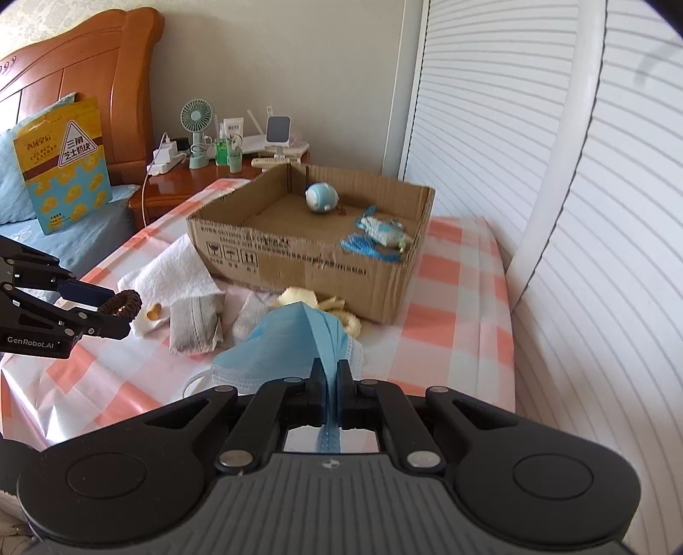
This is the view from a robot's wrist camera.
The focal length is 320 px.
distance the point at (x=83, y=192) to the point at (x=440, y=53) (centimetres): 101.7
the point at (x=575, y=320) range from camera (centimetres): 29.0
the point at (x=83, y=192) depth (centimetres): 60.9
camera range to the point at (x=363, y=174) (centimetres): 47.7
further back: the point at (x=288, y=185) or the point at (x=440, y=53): point at (x=440, y=53)
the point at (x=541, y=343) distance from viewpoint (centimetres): 35.3
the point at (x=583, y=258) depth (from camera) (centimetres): 27.8
